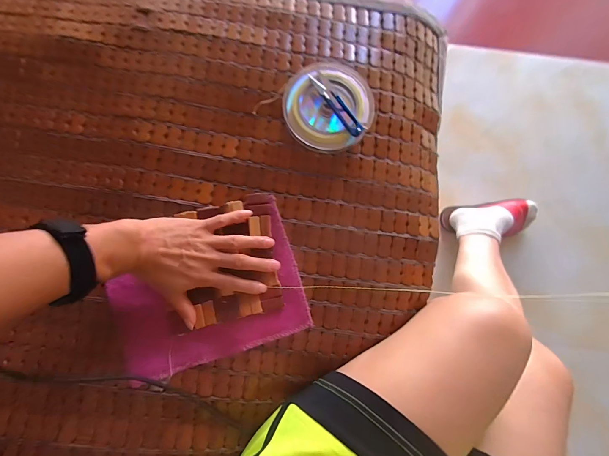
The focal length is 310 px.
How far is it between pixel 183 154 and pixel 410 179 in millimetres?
300

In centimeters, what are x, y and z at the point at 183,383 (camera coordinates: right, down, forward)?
(-14.5, 18.7, 36.6)

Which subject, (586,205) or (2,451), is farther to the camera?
(586,205)

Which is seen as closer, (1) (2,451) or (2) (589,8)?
(1) (2,451)

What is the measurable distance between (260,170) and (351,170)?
4.71 inches

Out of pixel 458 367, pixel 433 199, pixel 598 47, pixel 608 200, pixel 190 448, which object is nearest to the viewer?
pixel 458 367

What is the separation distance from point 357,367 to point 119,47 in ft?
1.683

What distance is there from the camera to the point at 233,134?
1.349ft

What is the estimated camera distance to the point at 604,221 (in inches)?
32.84

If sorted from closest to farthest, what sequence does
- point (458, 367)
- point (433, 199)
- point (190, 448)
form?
point (458, 367), point (190, 448), point (433, 199)

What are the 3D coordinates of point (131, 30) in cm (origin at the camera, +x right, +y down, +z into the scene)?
(-23.3, -26.6, 42.1)

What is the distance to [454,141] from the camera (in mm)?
845

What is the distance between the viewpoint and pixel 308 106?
407 mm

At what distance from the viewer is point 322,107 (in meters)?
0.409

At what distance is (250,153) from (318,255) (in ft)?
0.528

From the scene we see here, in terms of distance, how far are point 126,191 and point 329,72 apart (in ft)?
0.990

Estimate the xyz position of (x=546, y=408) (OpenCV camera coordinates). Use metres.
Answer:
(0.309, 0.231, 0.398)

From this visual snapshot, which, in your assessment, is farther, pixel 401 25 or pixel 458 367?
pixel 401 25

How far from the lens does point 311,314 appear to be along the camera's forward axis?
1.283 feet

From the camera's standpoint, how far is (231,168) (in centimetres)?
40.4

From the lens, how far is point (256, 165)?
40.9 cm

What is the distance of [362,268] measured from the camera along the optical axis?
15.69 inches

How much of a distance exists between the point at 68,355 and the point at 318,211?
34.5 centimetres
